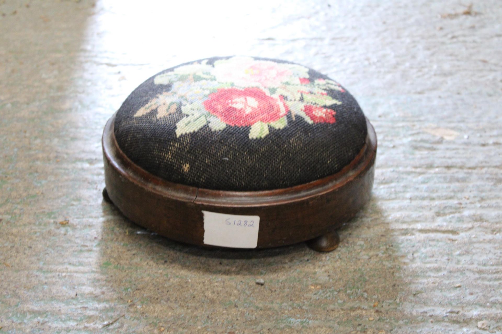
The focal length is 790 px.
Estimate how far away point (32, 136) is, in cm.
115.7
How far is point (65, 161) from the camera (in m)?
1.100
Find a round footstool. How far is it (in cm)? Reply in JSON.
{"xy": [241, 154], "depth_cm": 84.5}
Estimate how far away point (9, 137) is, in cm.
114.8
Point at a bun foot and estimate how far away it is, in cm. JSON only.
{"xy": [325, 242], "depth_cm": 92.3}
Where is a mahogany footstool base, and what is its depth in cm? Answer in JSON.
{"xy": [271, 207], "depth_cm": 84.5}
